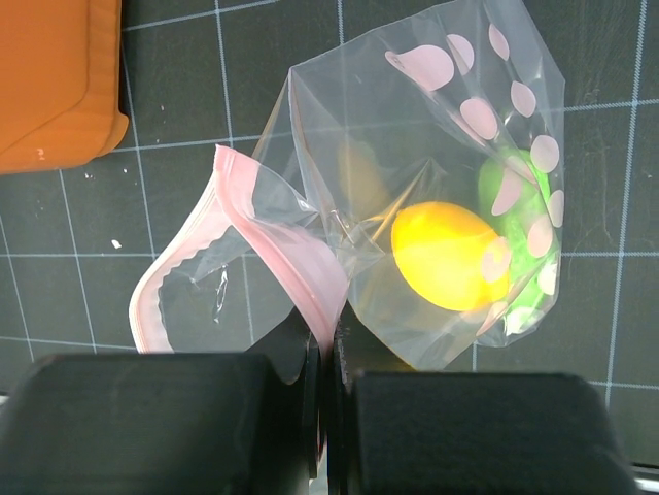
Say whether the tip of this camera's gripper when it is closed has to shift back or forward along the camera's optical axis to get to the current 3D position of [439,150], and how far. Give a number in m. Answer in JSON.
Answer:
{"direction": "forward", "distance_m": 0.165}

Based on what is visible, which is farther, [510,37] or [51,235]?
[51,235]

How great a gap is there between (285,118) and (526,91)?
19.1 centimetres

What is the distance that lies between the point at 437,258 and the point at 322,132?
14.8 cm

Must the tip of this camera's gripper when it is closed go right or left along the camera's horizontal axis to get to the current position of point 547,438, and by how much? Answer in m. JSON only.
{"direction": "right", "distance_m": 0.019}

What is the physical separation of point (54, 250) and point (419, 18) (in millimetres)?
447

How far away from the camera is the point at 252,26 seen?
13.40 inches

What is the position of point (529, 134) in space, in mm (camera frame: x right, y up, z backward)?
(147, 83, -295)

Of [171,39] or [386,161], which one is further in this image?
[171,39]

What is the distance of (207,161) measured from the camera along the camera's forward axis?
0.379 m

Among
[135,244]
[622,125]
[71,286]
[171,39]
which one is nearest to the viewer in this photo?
[622,125]

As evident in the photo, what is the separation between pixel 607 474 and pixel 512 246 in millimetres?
275

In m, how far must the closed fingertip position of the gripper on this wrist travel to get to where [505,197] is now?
0.198

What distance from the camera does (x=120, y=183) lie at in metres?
0.410

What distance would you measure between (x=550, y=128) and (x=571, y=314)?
14.7 cm

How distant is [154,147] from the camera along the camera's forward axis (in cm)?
39.1

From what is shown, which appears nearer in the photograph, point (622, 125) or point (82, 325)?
point (622, 125)

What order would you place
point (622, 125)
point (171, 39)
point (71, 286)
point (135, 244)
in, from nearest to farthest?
point (622, 125), point (171, 39), point (135, 244), point (71, 286)

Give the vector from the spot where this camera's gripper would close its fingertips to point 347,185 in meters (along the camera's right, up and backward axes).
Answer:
(0.017, 0.071, -0.194)

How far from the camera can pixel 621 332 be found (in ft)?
1.032

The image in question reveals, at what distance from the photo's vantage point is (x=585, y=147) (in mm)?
294

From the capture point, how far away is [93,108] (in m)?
0.340

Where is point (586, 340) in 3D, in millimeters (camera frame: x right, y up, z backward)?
(207, -76, -323)

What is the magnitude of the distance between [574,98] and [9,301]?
63.2 centimetres

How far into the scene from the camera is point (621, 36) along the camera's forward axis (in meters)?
0.274

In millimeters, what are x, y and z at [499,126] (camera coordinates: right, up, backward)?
(126, 90, -299)

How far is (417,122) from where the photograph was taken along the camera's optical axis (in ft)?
1.048
